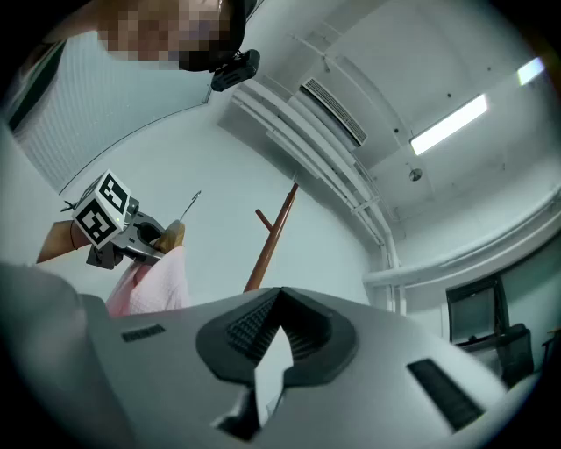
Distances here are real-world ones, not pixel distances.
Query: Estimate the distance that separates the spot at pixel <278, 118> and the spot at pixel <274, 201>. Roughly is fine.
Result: about 81 centimetres
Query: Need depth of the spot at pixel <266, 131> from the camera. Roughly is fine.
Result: about 141 centimetres
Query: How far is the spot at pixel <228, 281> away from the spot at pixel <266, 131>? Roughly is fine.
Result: about 164 centimetres
